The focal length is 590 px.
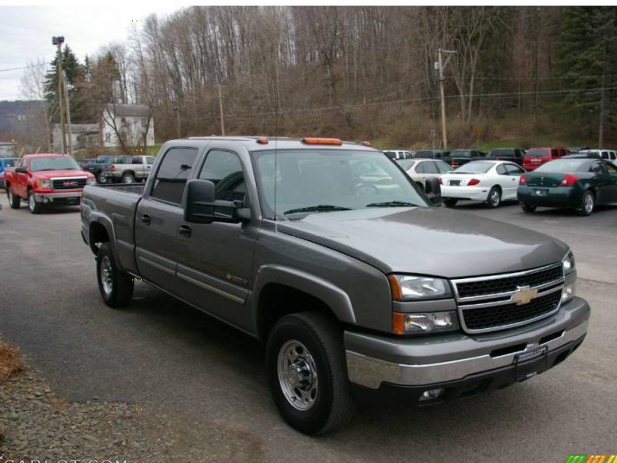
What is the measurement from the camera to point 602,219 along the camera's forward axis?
15439 millimetres

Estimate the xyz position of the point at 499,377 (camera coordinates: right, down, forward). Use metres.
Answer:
(1.14, 0.87, 3.51)

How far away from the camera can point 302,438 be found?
3904 millimetres

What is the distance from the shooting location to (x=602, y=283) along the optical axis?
832cm

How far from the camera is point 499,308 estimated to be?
363 centimetres

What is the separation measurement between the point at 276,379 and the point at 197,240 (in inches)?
60.7

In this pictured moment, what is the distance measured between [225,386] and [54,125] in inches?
2461

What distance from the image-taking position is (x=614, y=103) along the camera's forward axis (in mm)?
50582

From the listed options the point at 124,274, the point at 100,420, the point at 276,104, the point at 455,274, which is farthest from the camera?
the point at 124,274

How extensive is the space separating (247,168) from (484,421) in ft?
8.55

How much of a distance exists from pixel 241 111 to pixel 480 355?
6.51 m

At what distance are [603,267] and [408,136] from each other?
111 feet

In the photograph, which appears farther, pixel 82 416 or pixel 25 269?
pixel 25 269

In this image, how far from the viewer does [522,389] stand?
4.70 metres

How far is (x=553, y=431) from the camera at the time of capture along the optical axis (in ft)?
13.1

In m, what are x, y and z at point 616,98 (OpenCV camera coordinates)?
(26.37, -11.43, 50.56)

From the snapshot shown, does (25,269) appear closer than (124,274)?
No

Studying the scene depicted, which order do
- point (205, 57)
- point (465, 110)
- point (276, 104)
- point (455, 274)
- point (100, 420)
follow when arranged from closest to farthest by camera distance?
point (455, 274)
point (100, 420)
point (276, 104)
point (205, 57)
point (465, 110)

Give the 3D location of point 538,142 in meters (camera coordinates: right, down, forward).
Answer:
(21.83, -8.48, 55.91)

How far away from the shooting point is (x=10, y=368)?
502cm

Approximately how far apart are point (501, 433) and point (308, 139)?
2863 millimetres

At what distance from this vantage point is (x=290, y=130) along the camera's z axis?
27.3ft
